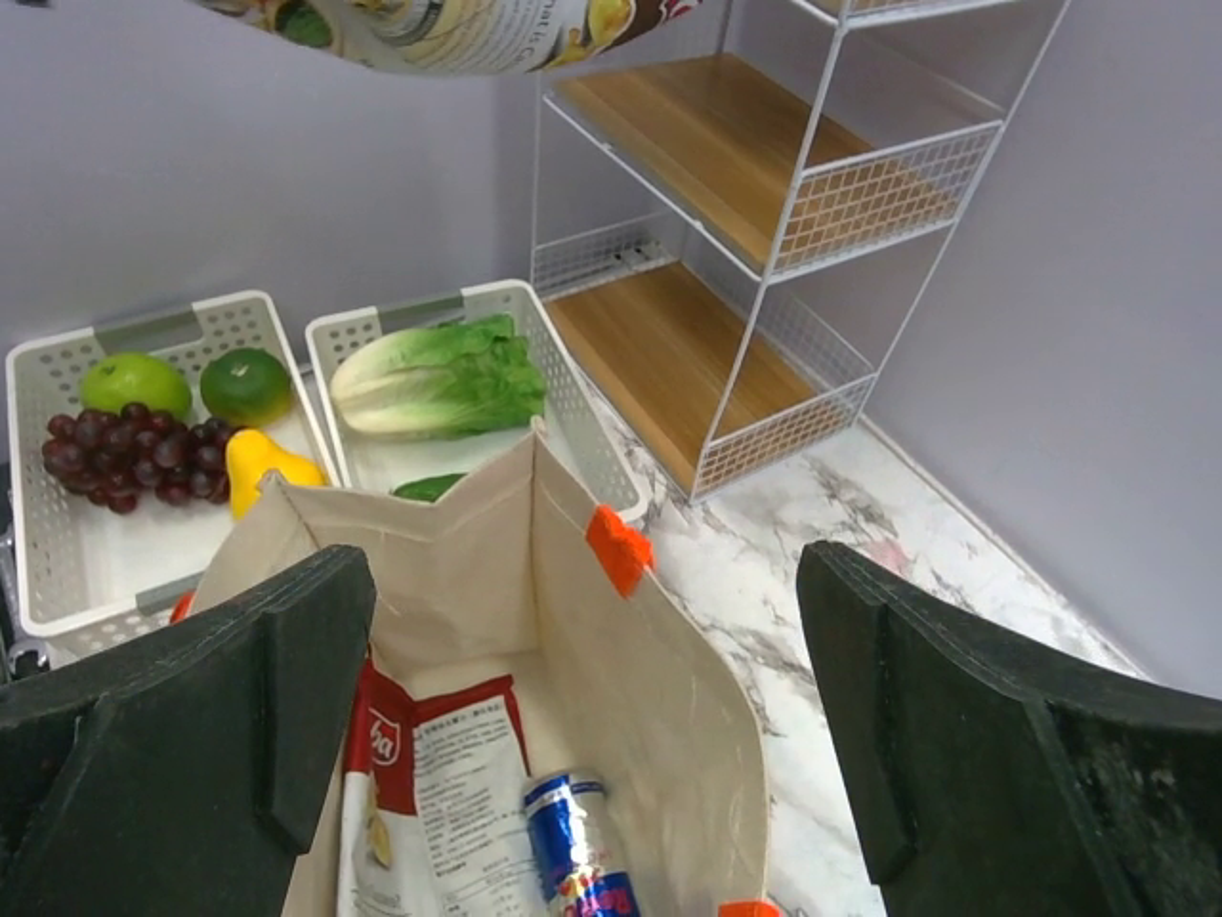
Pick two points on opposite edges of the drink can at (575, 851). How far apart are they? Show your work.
Real span ≈ 5.2 cm
Edge pixels: (534, 864), (617, 839)
Span in the image = √((617 − 534)² + (864 − 839)²) = 87 px
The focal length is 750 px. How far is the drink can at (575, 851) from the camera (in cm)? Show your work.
Depth = focal length × real span / span in the image = 750 × 5.2 / 87 = 44.8 cm
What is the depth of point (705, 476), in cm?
65.6
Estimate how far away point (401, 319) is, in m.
0.695
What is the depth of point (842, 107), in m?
0.622
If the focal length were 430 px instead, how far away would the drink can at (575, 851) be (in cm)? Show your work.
Depth = focal length × real span / span in the image = 430 × 5.2 / 87 = 25.7 cm
